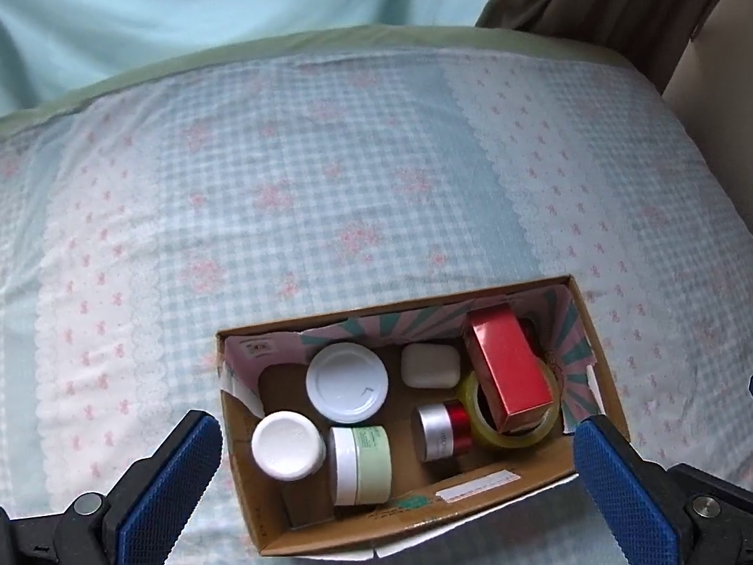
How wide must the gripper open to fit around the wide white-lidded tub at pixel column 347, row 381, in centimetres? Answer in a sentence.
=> From the image, the width of the wide white-lidded tub at pixel column 347, row 381 is estimated at 6.8 cm.
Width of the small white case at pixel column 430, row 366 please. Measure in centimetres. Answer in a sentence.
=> The small white case at pixel column 430, row 366 is approximately 5.7 cm in width.
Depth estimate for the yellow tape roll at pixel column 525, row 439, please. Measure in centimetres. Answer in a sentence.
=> The distance between the lens and the yellow tape roll at pixel column 525, row 439 is 35.2 cm.
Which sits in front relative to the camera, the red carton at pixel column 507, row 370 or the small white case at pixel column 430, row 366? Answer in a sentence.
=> In the comparison between the red carton at pixel column 507, row 370 and the small white case at pixel column 430, row 366, the closer to the camera is the red carton.
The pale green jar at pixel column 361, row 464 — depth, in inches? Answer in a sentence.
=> The camera is separated from the pale green jar at pixel column 361, row 464 by 11.8 in.
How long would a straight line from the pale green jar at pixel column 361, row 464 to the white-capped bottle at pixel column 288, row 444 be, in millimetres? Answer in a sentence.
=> As the crow flies, the pale green jar at pixel column 361, row 464 to the white-capped bottle at pixel column 288, row 444 is 65 mm.
